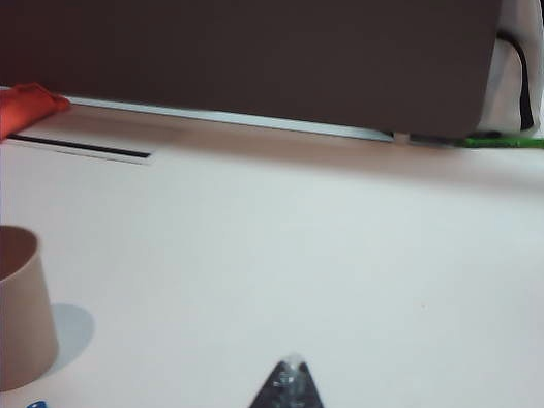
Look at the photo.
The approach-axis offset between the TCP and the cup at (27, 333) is 0.144 meters.
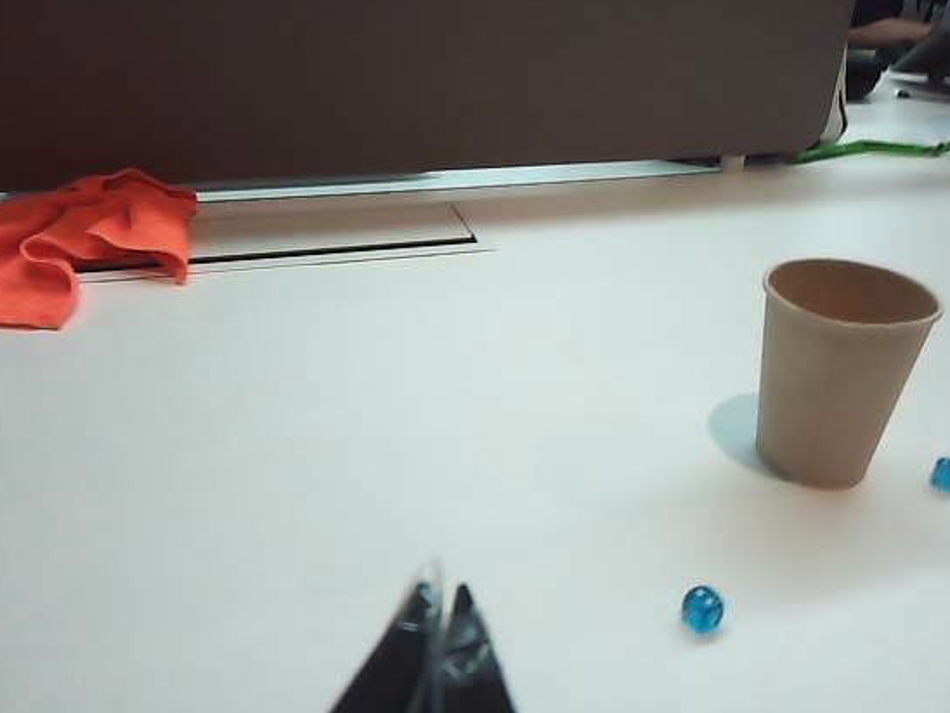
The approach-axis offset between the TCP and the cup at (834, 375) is 0.216 meters.
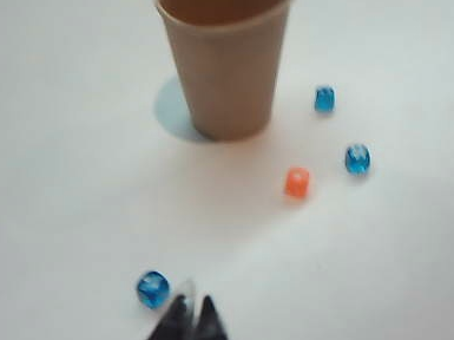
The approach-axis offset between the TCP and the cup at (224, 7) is 0.250 meters.
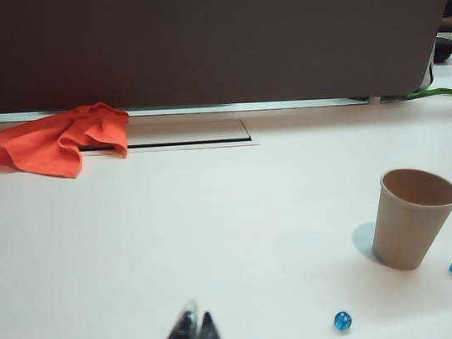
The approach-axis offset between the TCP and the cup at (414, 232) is 0.241 meters.
